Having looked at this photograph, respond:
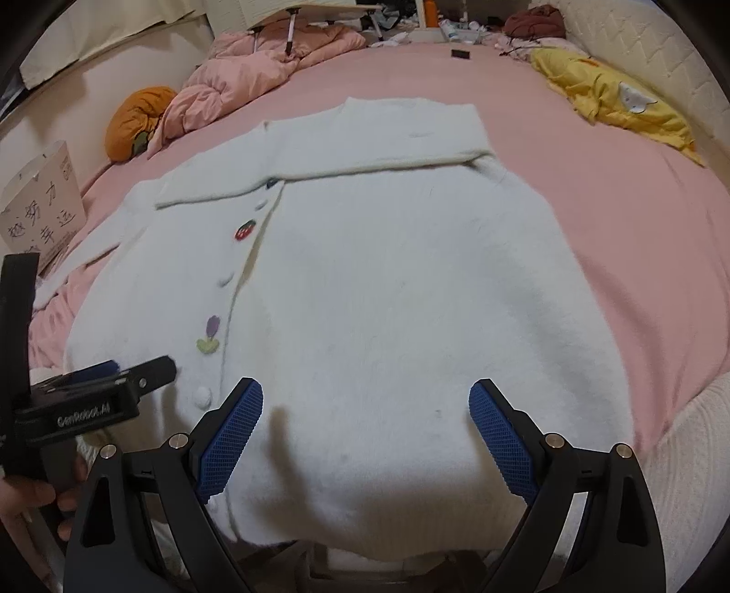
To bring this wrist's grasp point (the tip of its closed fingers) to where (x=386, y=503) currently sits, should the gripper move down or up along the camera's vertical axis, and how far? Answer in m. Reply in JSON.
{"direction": "down", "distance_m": 0.056}

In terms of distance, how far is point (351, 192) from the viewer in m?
0.234

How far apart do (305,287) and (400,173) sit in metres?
0.143

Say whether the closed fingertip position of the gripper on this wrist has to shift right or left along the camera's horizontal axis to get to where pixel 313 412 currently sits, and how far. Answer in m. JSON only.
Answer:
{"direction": "left", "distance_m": 0.027}

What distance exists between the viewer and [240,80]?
1.727 ft

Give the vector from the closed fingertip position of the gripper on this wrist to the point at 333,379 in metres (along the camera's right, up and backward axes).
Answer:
(-0.017, -0.003, -0.018)

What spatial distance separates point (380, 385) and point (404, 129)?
293 mm

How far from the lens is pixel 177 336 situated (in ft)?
0.591

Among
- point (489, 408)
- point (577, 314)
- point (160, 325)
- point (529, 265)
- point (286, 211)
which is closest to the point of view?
point (489, 408)

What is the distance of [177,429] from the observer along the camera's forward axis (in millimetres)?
144

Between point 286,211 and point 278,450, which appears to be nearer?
point 278,450

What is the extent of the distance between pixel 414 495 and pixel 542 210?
202 millimetres

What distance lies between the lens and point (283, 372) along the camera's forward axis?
153 millimetres

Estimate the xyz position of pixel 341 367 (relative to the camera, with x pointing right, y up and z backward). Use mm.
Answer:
(-12, -33, -151)

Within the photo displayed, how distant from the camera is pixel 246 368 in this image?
0.511ft

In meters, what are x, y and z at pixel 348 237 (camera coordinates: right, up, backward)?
(-0.011, 0.050, -0.203)

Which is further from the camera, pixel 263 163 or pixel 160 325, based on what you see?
pixel 263 163

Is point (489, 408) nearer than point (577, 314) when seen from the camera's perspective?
Yes

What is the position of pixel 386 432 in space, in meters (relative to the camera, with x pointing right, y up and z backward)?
(0.011, -0.061, -0.127)

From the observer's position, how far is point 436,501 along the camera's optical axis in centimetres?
10.4

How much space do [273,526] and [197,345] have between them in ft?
0.413

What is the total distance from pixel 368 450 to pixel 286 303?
10.5cm

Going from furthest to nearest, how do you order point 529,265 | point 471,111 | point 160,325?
point 471,111 > point 160,325 > point 529,265

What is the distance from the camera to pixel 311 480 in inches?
4.70

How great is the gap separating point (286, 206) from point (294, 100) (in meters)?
0.459

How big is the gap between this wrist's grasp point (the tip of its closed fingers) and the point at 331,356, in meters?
0.033

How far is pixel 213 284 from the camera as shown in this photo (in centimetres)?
19.6
